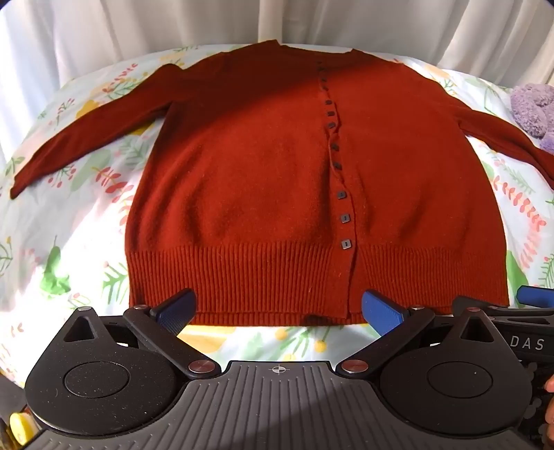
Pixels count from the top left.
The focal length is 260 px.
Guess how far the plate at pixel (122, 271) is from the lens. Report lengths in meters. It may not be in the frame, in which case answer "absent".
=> absent
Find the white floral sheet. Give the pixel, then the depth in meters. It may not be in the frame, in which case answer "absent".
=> (69, 242), 0.251 m
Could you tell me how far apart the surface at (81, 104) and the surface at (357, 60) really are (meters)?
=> Close to 0.587 m.
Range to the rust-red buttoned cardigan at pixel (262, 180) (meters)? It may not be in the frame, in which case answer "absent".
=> The rust-red buttoned cardigan at pixel (262, 180) sits about 0.287 m away.
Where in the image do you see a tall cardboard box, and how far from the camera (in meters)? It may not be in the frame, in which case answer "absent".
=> absent
